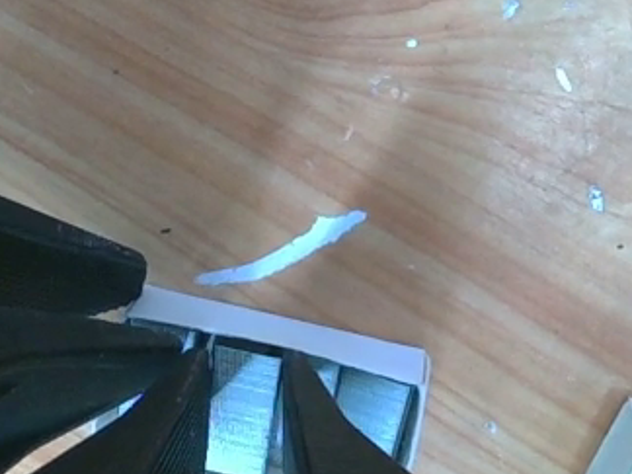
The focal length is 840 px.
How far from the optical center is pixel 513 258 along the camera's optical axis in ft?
0.49

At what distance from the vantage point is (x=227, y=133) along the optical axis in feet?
0.48

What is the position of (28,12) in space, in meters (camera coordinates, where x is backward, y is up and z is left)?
(-0.144, 0.039, 0.050)

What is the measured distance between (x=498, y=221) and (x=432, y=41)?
0.03m

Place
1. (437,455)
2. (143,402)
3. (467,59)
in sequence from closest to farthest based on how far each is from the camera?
1. (143,402)
2. (467,59)
3. (437,455)

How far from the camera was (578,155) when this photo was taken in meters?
0.14

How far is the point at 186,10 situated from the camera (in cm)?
14.1

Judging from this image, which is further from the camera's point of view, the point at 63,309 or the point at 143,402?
the point at 63,309

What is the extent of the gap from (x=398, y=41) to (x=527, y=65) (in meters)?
0.02

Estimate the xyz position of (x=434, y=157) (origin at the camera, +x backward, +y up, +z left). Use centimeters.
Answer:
(-14.4, 1.4, -2.0)

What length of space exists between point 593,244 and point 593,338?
18mm

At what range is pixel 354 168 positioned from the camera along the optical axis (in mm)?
146

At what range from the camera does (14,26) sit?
0.478 feet

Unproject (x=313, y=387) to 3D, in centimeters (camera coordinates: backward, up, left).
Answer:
(-12.1, -2.2, 0.1)

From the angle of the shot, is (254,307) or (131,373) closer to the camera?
(131,373)

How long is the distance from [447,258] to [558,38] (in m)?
0.04

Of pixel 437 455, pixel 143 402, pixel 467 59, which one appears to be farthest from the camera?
pixel 437 455

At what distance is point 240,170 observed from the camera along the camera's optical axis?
149mm

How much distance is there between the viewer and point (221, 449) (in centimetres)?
15.3

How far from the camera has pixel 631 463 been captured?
0.14 meters

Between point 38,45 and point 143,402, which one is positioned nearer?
point 143,402

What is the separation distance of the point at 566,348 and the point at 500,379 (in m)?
0.01

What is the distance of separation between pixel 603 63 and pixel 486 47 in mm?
18
